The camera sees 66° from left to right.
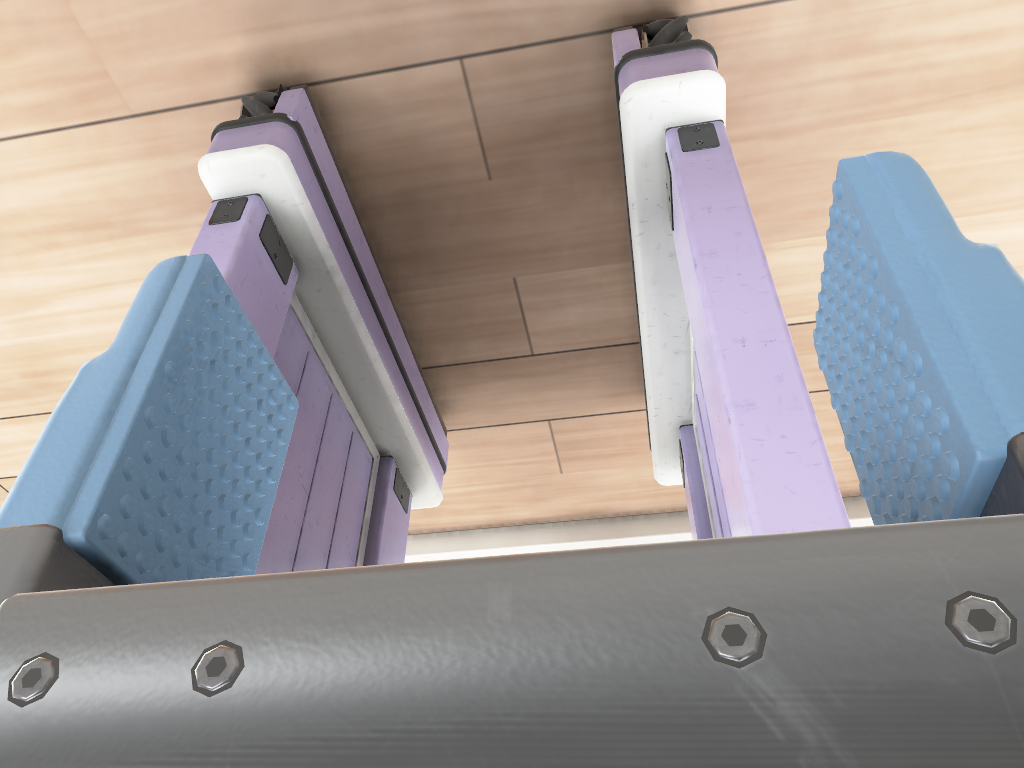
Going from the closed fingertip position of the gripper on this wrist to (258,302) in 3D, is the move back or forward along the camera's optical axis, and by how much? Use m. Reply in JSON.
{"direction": "forward", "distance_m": 0.715}

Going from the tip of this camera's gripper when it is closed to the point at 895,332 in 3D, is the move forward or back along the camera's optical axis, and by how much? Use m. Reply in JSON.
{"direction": "back", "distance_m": 0.037}

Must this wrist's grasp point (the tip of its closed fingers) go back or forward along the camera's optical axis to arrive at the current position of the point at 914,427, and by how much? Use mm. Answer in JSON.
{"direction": "back", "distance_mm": 41}

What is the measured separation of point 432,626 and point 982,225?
1304 mm

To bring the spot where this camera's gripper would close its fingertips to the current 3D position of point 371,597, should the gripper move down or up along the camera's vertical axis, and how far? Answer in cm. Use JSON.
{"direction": "down", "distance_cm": 3.3}

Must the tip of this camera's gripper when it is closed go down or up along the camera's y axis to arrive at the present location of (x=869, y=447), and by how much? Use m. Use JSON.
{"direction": "down", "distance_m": 0.023}

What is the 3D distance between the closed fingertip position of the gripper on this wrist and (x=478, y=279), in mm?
1115

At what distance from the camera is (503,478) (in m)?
1.640

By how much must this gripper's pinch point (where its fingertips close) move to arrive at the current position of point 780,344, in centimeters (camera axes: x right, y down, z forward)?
(20.0, -1.6, 45.9)

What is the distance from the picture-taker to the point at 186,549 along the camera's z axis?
0.358ft

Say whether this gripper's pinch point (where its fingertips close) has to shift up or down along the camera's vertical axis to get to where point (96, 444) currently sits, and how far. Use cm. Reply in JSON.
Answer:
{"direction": "down", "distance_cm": 2.2}

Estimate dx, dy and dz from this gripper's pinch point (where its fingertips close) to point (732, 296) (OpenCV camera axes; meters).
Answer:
(0.176, -0.057, 0.502)

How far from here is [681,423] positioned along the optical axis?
3.864ft

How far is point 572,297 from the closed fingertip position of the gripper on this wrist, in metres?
1.139

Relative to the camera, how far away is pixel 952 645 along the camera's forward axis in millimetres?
57

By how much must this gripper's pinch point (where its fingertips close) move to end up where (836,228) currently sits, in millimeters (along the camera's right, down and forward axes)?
(45, -9, -16)

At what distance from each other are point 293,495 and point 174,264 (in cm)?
84.7

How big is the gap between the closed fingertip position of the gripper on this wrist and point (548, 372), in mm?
1264

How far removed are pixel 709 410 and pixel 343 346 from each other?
559mm

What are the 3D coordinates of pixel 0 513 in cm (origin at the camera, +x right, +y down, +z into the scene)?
(-6.1, 1.6, 9.4)
